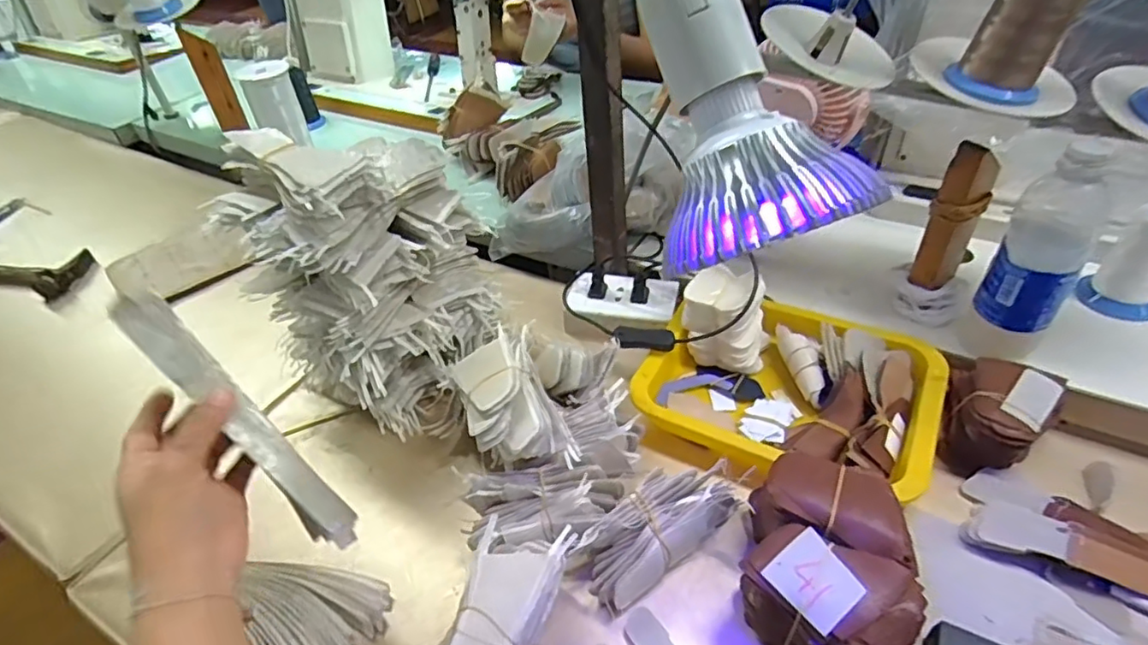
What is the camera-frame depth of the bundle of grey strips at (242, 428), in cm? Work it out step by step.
Edges: (121, 292), (353, 542)
Real size across the line of sight ≈ 22.0 cm
Size in the image = √((353 − 121)² + (542 − 292)²) = 341 px
Focal length ≈ 620 px
Distance from the camera = focal length × real size ÷ size in the image = 620 × 22.0 ÷ 341 = 40.0 cm
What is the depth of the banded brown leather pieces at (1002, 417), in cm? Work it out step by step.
Edges: (944, 411), (1061, 411)
Real size across the line of sight ≈ 10.0 cm
Size in the image = 1061 − 944 = 117 px
Distance from the camera = focal length × real size ÷ size in the image = 620 × 10.0 ÷ 117 = 53.0 cm
